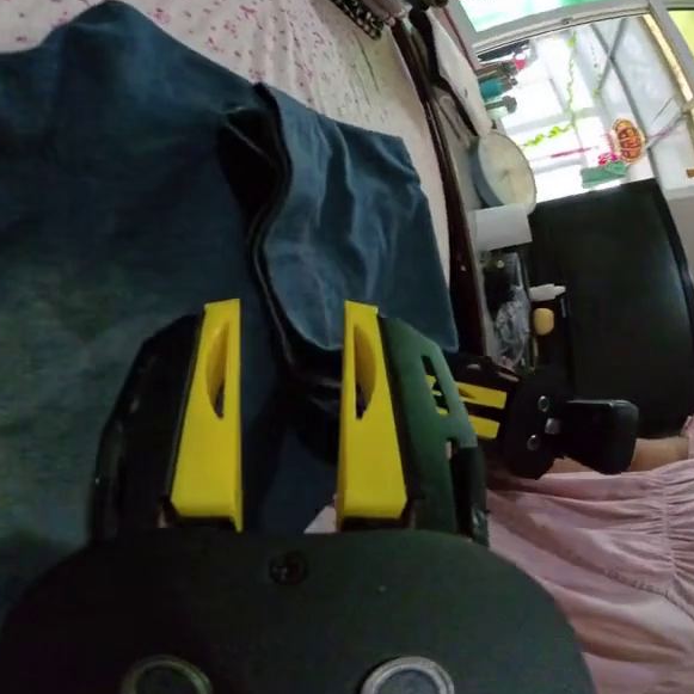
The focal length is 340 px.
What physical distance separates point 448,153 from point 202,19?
743 millimetres

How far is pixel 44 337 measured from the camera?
10.1cm

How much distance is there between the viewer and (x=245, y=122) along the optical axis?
0.579 feet

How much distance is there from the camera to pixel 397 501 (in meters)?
0.07

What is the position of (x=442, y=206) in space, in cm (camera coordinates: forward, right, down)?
(72.3, 22.9, -31.7)

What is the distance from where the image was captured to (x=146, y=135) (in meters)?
0.13

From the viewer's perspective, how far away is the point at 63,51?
74 mm

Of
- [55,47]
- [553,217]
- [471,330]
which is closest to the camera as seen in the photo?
[55,47]

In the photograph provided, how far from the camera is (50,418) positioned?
0.10 metres

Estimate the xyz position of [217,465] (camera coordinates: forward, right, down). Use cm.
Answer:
(6.8, -2.7, 2.7)

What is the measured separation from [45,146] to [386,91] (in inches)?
24.61

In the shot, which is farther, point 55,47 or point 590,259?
point 590,259

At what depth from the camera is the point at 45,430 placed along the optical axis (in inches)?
3.89

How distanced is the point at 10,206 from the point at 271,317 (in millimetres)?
152

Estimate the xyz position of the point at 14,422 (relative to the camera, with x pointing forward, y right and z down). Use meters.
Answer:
(0.088, -0.126, 0.034)

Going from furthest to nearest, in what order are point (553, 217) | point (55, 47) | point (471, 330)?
point (553, 217), point (471, 330), point (55, 47)

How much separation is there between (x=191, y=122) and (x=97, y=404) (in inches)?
6.24

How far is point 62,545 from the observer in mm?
96

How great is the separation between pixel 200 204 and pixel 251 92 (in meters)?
0.10

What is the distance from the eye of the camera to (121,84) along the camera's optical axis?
10.5cm

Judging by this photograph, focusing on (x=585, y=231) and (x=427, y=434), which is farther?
(x=585, y=231)

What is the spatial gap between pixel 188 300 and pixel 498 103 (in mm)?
1406

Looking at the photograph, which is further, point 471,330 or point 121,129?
point 471,330
